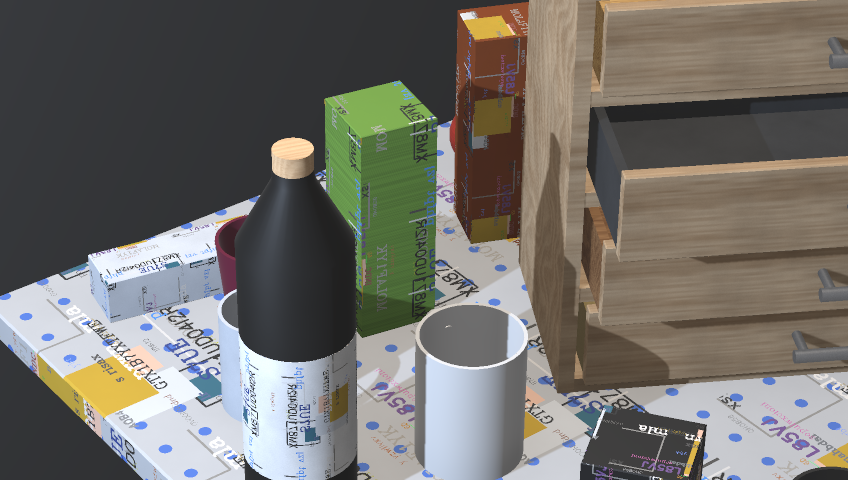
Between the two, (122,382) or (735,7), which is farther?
(122,382)

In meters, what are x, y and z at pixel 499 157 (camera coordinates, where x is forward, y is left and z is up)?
(2.033, -0.067, 0.073)

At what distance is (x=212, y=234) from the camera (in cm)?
201.2

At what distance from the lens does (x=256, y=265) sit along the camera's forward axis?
1634 millimetres

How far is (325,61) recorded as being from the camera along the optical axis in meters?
2.25

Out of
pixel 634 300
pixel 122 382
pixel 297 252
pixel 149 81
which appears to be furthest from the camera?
pixel 149 81

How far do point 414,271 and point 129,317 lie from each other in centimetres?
25.2

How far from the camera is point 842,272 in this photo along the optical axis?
1.79 meters

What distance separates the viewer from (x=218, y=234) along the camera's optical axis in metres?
1.89

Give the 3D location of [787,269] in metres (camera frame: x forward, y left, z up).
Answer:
(1.786, -0.284, -0.023)

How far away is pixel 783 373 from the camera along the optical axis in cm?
191.6

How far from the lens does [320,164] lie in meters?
2.31

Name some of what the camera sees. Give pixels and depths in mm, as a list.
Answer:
- bottle (297, 327): 1653 mm

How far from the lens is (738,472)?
1813 mm

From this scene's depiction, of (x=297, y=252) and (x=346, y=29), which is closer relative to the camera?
(x=297, y=252)

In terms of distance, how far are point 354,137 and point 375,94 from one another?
61mm

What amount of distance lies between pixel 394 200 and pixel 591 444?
438mm

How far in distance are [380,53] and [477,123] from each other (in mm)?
310
